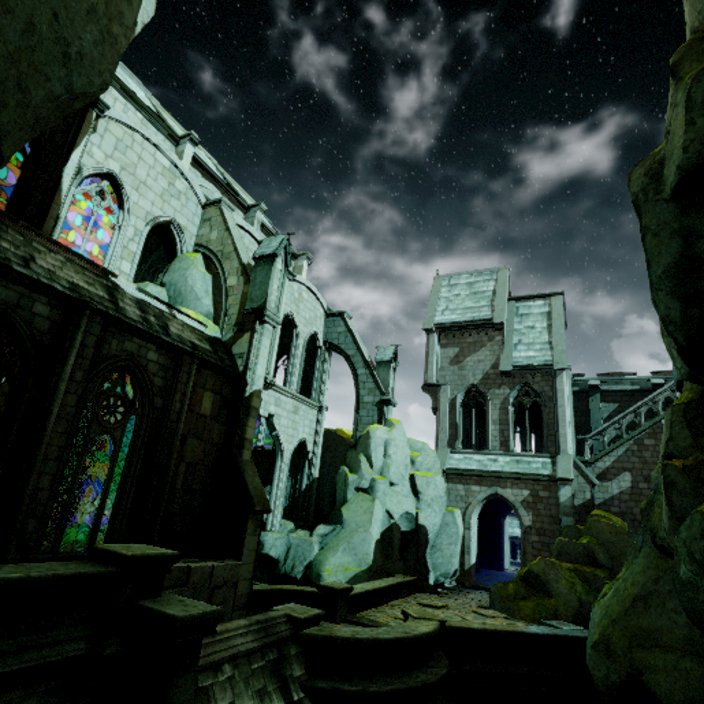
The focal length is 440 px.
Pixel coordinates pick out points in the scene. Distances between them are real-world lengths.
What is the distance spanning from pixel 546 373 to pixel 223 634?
24.5m

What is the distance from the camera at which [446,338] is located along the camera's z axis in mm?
30943

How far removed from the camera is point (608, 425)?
2541 cm

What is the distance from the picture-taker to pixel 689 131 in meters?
8.33

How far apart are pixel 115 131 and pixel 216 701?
57.4ft

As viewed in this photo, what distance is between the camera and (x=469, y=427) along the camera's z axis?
34.7m

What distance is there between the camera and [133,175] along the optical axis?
16282 mm

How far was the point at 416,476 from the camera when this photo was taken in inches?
918

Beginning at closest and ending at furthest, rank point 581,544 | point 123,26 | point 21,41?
point 21,41 < point 123,26 < point 581,544

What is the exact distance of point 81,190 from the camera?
14648 mm

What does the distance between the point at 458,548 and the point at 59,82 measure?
951 inches

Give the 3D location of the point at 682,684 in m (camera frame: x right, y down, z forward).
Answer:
(6.46, 6.51, 8.81)

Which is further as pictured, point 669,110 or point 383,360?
point 383,360

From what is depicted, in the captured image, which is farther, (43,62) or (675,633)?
(675,633)

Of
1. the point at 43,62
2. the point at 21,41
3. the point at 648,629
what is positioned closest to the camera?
the point at 21,41

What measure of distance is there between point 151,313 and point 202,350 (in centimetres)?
198

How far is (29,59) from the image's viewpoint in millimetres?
7162

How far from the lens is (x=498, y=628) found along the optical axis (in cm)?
1236

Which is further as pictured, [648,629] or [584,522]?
[584,522]

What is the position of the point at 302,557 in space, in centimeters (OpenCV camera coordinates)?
(-243, 996, 2109)

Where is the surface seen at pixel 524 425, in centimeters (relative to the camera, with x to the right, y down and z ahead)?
(1410, 610, 3665)

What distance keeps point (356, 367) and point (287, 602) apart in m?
14.9

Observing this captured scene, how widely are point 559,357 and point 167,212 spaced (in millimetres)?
23003
